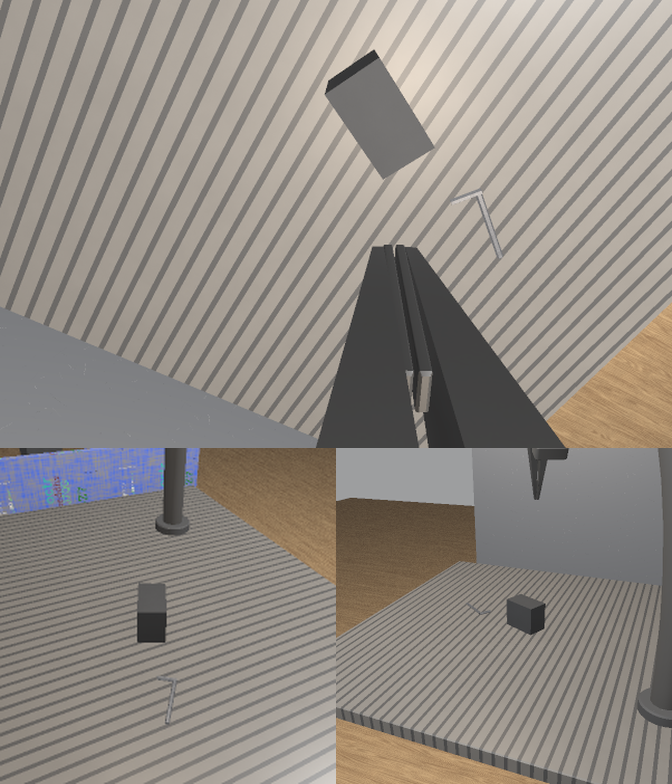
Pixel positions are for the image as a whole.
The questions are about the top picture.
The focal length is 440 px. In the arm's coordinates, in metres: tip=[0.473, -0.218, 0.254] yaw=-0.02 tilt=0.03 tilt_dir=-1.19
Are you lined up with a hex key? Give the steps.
Hex key: pixel (485, 216)
Where the gripper would land: (363, 83)
Offset right in the picture: about 0.127 m
Offset up in the picture: about -0.138 m
Picture right, in the arm's axes = (cos(yaw), sin(yaw)) = (cos(-0.02), sin(-0.02)) = (1.000, -0.020)
Picture up, in the arm's axes = (-sin(yaw), cos(yaw)) = (0.020, 1.000)
Move = offset right * picture right + offset up * picture up = 0.127 * (1.000, -0.020) + (-0.138) * (0.020, 1.000) = (0.124, -0.141) m
New position = tip + move = (0.473, -0.218) + (0.124, -0.141) = (0.597, -0.359) m
Length of the move = sqrt(0.124^2 + (-0.141)^2) = 0.188 m
Lined up (within 0.02 m)? 0.188 >= 0.02, so no
